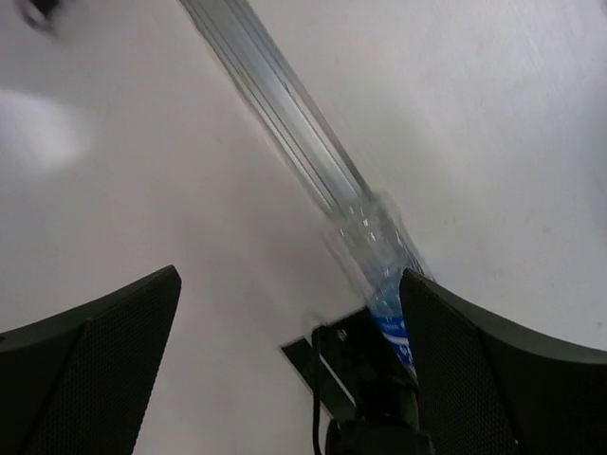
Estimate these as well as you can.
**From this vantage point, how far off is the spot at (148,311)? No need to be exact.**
Estimated at 12 cm.

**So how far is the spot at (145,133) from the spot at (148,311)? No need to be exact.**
It's about 29 cm.

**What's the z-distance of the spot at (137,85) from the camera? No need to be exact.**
It's roughly 35 cm from the lens.

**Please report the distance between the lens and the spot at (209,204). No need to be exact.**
Its depth is about 37 cm.

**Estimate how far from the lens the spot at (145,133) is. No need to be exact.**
Looks like 36 cm.

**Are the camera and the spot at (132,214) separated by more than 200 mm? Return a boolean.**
True

